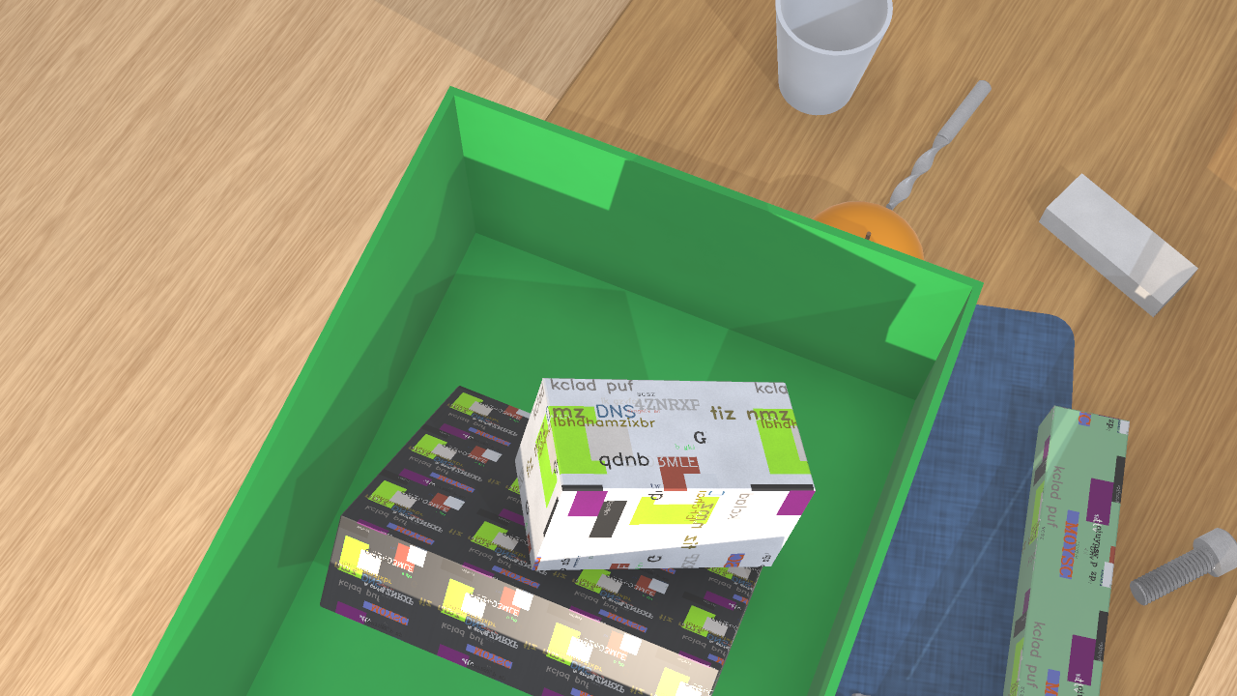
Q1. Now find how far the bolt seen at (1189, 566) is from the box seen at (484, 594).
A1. ~41.7 centimetres

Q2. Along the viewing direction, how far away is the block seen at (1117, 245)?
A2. ~102.4 centimetres

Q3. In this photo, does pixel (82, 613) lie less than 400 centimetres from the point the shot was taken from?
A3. yes

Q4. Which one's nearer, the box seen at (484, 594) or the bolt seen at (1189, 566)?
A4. the box

